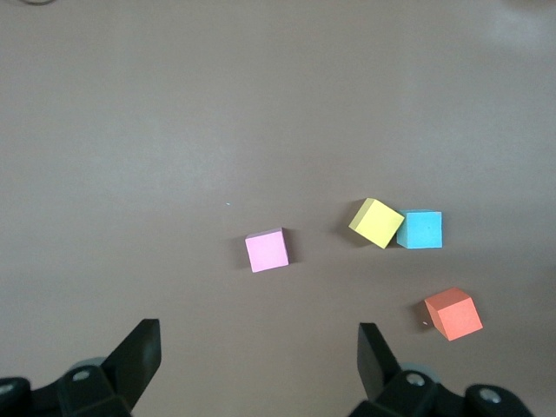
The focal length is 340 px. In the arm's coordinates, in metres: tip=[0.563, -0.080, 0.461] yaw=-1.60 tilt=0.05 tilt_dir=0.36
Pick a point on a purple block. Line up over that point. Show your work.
Purple block: pixel (267, 251)
Where the gripper would land: (280, 239)
Offset right in the image ≈ -0.022 m
Offset up in the image ≈ -0.021 m
Image right, in the arm's axes = (cos(yaw), sin(yaw)) = (cos(-1.60), sin(-1.60)) = (-0.029, -1.000)
Image up, in the arm's axes = (-sin(yaw), cos(yaw)) = (1.000, -0.029)
Move = offset right × image right + offset up × image up = -0.022 × (-0.029, -1.000) + (-0.021) × (1.000, -0.029) = (-0.020, 0.023) m
Goal = tip + move = (0.563, -0.080) + (-0.020, 0.023) = (0.543, -0.057) m
Length of the move = √((-0.020)² + 0.023²) = 0.030 m
Lined up already (within 0.02 m)? 0.030 ≥ 0.02, so no
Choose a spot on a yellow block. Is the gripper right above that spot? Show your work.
Yellow block: pixel (375, 221)
Where the gripper would land: (280, 239)
Offset right in the image ≈ 0.161 m
Offset up in the image ≈ 0.026 m
Image right, in the arm's axes = (cos(yaw), sin(yaw)) = (cos(-1.60), sin(-1.60)) = (-0.029, -1.000)
Image up, in the arm's axes = (-sin(yaw), cos(yaw)) = (1.000, -0.029)
Move = offset right × image right + offset up × image up = 0.161 × (-0.029, -1.000) + 0.026 × (1.000, -0.029) = (0.021, -0.162) m
Goal = tip + move = (0.563, -0.080) + (0.021, -0.162) = (0.584, -0.242) m
Length of the move = √(0.021² + (-0.162)²) = 0.163 m
Lined up (within 0.02 m)? 0.163 ≥ 0.02, so no
